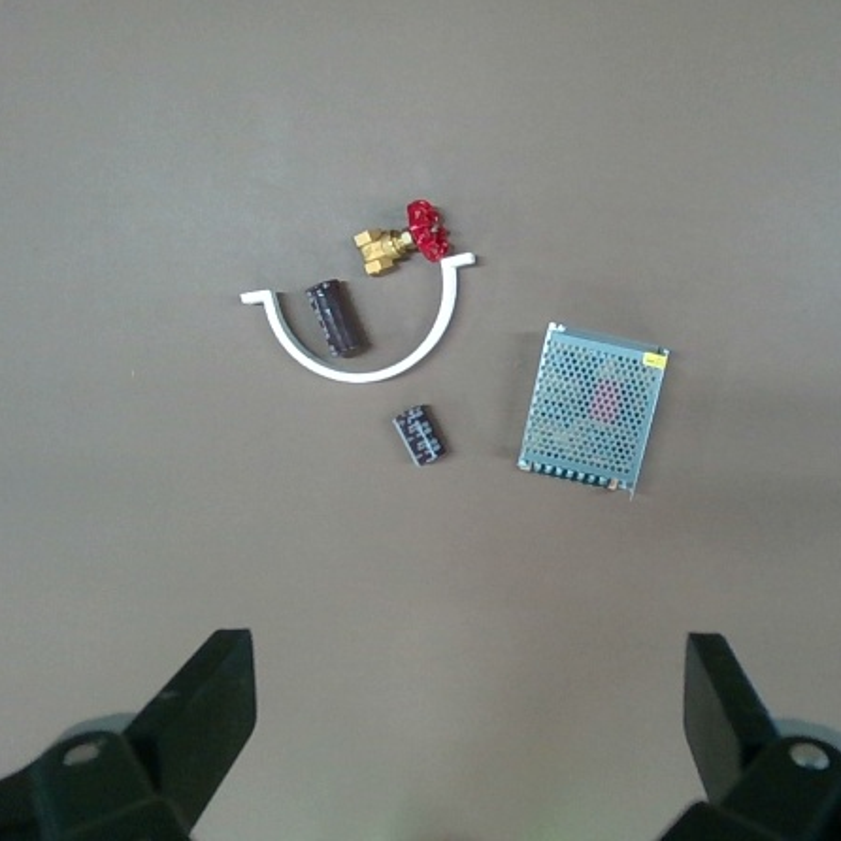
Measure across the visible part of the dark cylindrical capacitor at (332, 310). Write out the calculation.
Actual span ≈ 6.4 cm
Endpoints: (322, 284), (351, 356)
Span in the image = √((351 − 322)² + (356 − 284)²) = 78 px
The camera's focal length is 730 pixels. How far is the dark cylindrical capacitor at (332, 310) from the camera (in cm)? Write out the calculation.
Depth = focal length × actual span ÷ span in the image = 730 × 6.4 ÷ 78 = 59.9 cm
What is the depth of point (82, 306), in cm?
64.0
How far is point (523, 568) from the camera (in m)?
0.66
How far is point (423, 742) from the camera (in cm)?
68.8
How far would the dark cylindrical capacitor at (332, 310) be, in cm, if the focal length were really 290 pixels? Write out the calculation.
Depth = focal length × actual span ÷ span in the image = 290 × 6.4 ÷ 78 = 23.8 cm
